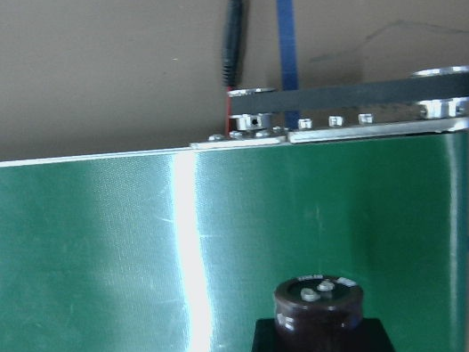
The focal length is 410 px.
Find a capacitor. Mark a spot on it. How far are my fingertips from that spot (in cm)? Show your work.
Where the fingertips would meet: at (318, 343), depth ≈ 16.0 cm
Capacitor: at (317, 306), depth ≈ 12.8 cm
Ahead = object depth − fingertip depth = 12.8 − 16.0 = -3.2 cm
Right of the fingertips ≈ -0.2 cm
Down from the fingertips ≈ -2.3 cm
Straight-line distance = √(ahead² + right² + down²) = √((-3.2)² + (-0.2)² + (-2.3)²) = 3.9 cm
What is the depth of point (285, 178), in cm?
19.8
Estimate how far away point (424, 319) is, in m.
0.199
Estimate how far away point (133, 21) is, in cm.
26.3
